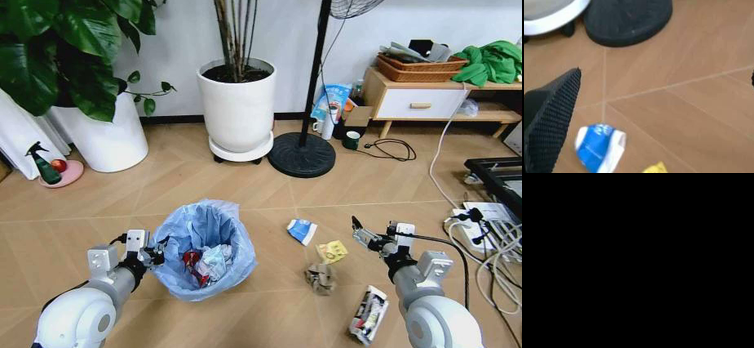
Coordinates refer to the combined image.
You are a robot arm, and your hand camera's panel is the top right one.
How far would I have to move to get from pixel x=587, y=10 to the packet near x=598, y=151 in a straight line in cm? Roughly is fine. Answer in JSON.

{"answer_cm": 55}

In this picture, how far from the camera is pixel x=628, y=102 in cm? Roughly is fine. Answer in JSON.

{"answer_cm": 63}

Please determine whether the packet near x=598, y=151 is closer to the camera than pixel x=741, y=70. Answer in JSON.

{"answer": true}

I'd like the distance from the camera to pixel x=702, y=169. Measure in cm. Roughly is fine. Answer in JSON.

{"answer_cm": 48}

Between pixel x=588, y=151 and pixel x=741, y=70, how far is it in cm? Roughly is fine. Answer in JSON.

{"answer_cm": 49}

